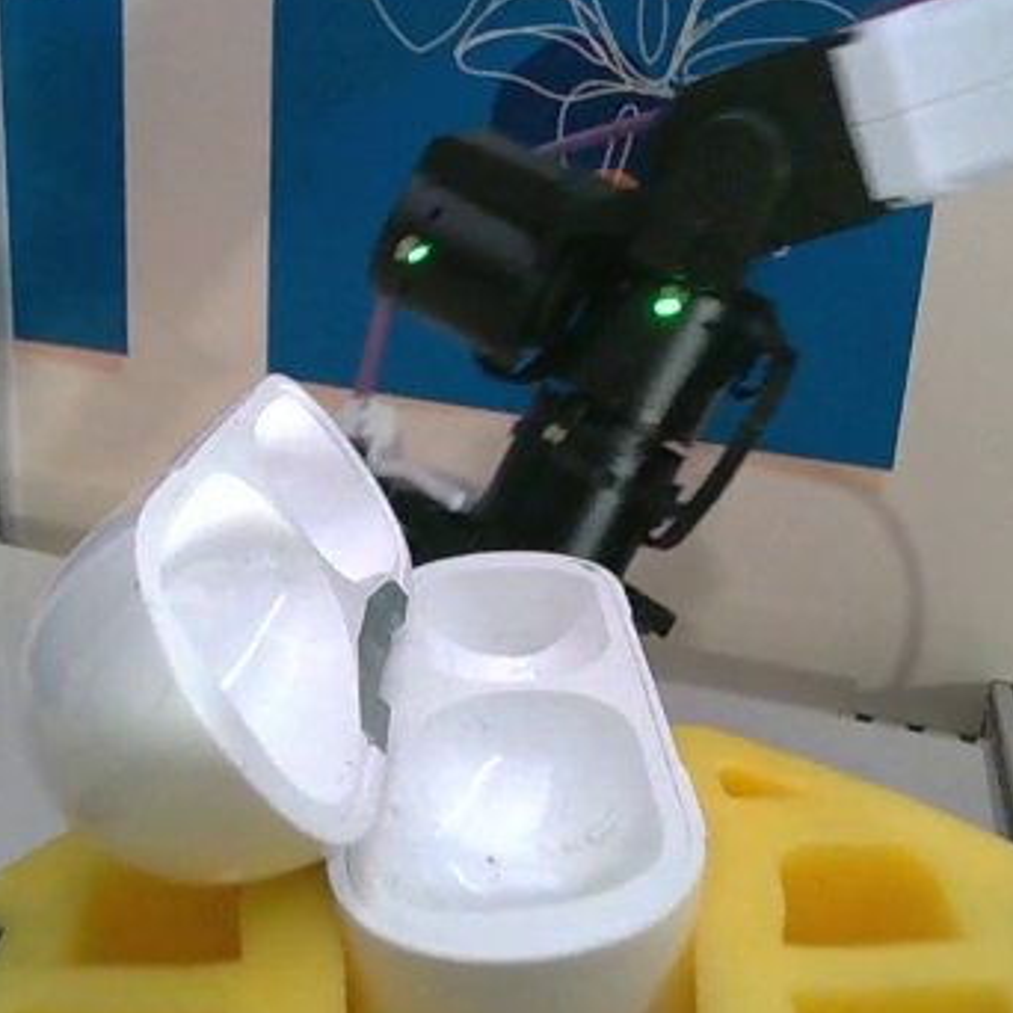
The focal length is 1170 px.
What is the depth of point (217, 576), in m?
0.068
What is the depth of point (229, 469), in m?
0.078
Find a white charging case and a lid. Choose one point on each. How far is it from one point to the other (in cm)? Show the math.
White charging case: at (259, 700), depth ≈ 6.2 cm
Lid: at (265, 567), depth ≈ 7.3 cm
Difference across the image ≈ 0.6 cm
Depth difference = 7.3 − 6.2 = 1.1 cm
Straight-line distance = √(difference across the image² + depth difference²) = √(0.6² + 1.1²) = 1.3 cm
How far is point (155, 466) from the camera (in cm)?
85.8
